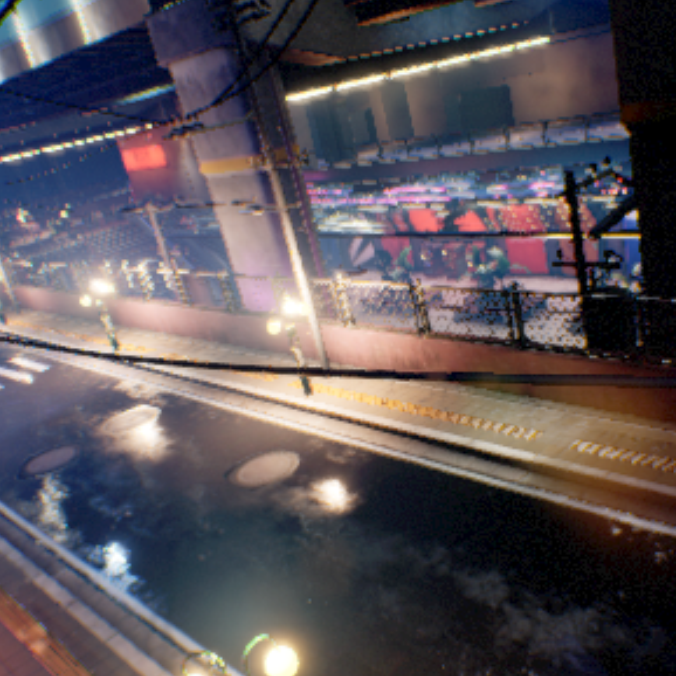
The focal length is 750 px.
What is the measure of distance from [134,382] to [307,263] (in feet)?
19.9

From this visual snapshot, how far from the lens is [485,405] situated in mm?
14620

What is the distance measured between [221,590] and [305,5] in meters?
15.7

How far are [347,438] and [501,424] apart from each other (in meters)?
3.28

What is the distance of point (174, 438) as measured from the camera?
17.5m

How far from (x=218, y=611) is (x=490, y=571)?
13.1 ft

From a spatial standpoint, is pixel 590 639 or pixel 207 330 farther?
pixel 207 330

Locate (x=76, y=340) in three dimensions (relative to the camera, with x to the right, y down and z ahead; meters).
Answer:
(-9.21, 0.15, 27.68)

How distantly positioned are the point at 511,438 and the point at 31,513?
384 inches

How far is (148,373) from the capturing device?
2261cm

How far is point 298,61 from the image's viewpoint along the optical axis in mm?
21868

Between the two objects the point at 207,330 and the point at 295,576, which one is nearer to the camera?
the point at 295,576

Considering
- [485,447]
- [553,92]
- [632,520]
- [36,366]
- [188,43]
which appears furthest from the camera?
[553,92]

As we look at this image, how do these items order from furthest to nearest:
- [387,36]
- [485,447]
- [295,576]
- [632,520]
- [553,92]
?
1. [553,92]
2. [387,36]
3. [485,447]
4. [295,576]
5. [632,520]

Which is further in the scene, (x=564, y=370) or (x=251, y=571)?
(x=564, y=370)

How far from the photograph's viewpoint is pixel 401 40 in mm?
22956

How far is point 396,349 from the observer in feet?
55.4

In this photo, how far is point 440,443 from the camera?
13.8 m

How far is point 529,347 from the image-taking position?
13.9 metres

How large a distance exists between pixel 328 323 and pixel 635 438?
27.7 feet

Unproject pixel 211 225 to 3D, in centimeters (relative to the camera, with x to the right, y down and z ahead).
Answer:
(-918, -826, 5725)

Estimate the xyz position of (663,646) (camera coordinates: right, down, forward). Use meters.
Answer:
(3.74, 3.55, 8.16)

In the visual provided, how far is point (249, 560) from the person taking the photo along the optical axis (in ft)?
39.5
